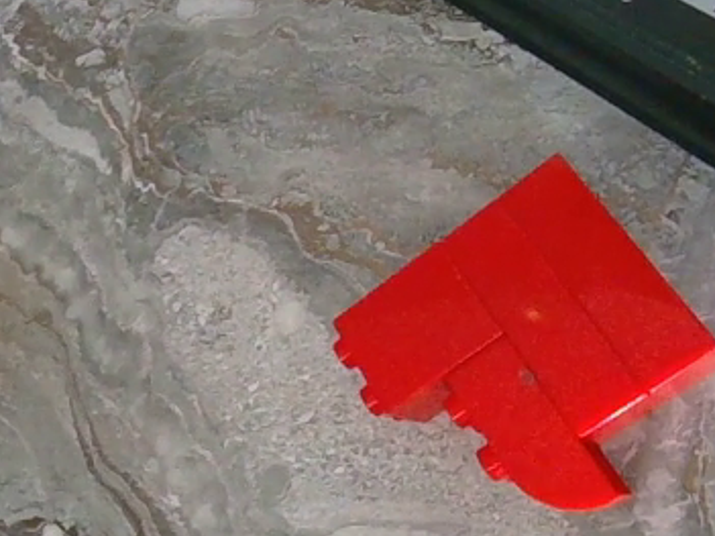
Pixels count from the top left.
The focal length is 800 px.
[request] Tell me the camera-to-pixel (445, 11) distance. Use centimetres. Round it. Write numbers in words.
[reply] twenty-seven centimetres
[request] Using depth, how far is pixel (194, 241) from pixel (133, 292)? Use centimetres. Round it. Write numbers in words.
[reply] three centimetres
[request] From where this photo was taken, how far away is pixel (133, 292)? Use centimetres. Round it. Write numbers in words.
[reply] thirty centimetres
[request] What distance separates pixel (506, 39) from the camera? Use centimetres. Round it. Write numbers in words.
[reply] twenty-six centimetres
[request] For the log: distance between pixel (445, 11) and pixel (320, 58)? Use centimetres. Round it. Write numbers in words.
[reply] five centimetres
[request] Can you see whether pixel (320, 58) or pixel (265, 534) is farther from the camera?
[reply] pixel (320, 58)
